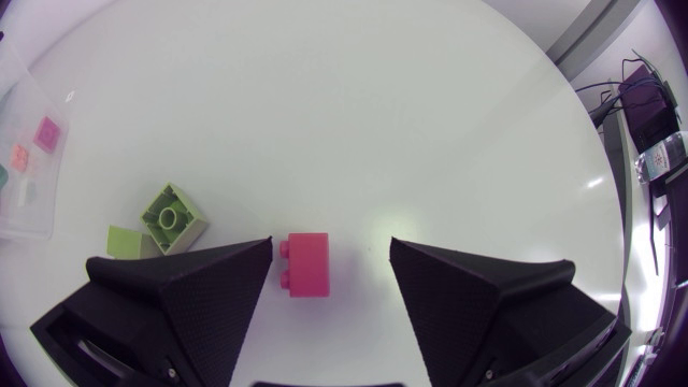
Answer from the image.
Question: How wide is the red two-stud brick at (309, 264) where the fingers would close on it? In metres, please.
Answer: approx. 0.020 m

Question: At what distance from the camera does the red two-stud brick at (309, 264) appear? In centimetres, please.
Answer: approx. 10.9 cm

